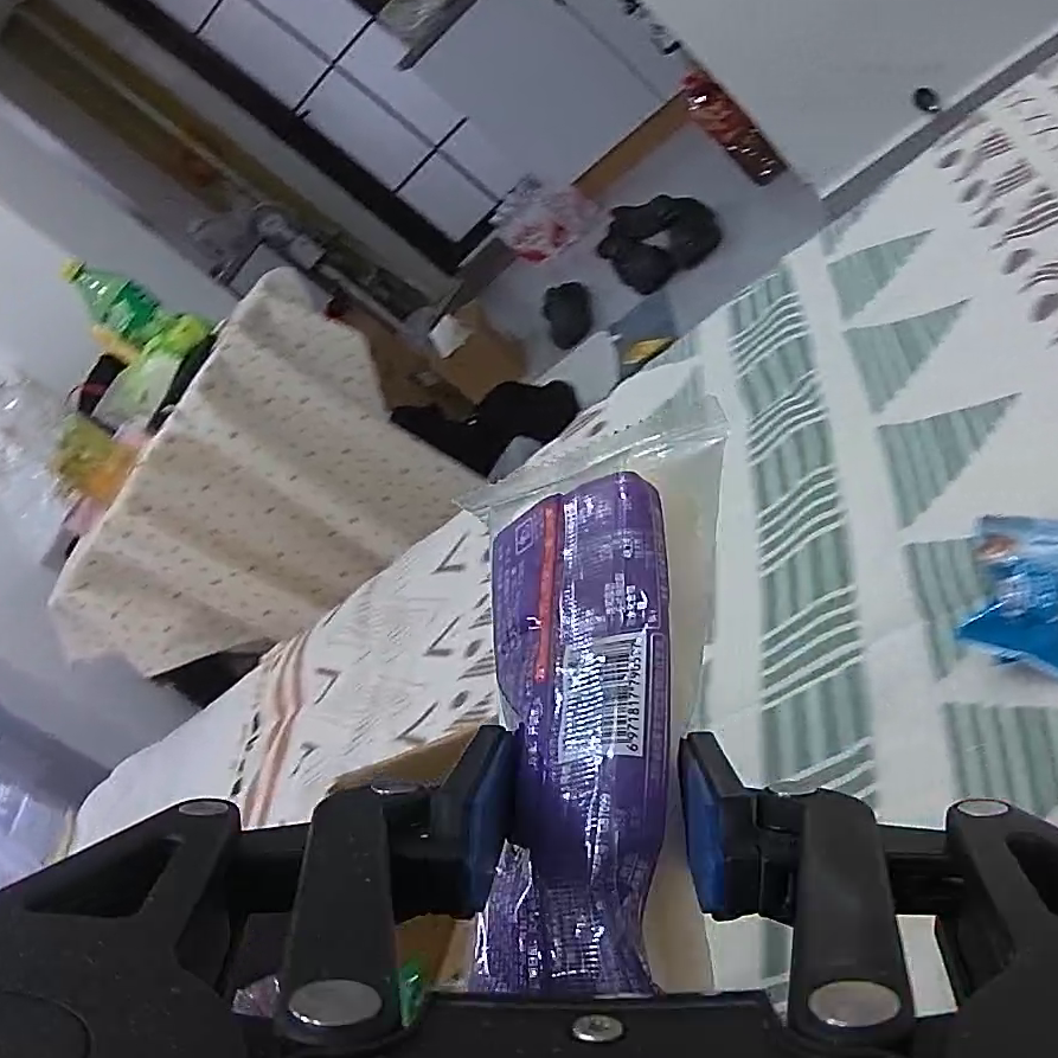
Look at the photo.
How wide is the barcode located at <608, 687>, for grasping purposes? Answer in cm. around 1.2 cm
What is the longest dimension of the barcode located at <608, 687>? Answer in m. around 0.018 m
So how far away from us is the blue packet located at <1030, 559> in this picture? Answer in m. around 0.278 m
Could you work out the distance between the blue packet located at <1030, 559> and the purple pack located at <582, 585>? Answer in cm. around 20.5 cm
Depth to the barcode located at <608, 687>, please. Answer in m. around 0.130 m
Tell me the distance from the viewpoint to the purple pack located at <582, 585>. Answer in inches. around 5.5 in
